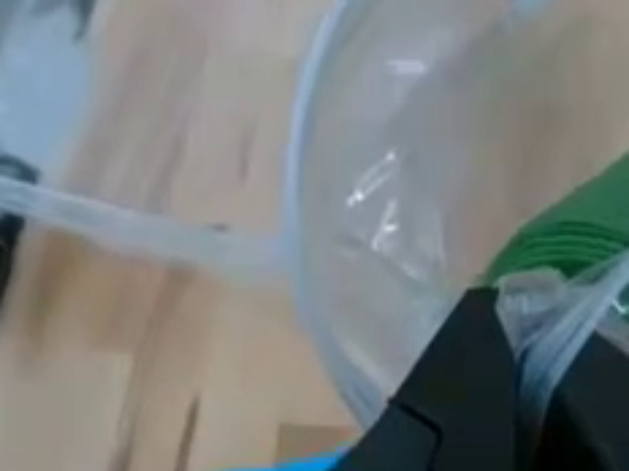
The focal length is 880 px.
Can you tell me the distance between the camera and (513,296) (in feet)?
0.33

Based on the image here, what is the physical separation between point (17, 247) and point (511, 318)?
48.2 centimetres

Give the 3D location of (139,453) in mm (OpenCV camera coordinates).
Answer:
(-84, 107, 451)

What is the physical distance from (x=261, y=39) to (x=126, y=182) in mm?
116

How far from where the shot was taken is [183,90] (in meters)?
0.54

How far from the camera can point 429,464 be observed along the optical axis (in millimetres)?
65

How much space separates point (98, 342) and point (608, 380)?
43.5 centimetres

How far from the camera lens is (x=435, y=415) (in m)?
0.07

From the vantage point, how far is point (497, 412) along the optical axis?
7.3cm

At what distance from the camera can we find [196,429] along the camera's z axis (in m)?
0.44

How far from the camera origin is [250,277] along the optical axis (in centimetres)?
46.7

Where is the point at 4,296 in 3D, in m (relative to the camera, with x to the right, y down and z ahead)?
(-0.174, 0.034, 0.526)

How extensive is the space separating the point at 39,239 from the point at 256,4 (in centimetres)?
18.9

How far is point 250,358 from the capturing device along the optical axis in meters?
0.45

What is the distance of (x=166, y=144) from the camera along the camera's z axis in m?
0.53

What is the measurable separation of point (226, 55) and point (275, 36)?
1.28 inches

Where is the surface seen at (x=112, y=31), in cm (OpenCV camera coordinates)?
(-12.8, -13.3, 58.2)
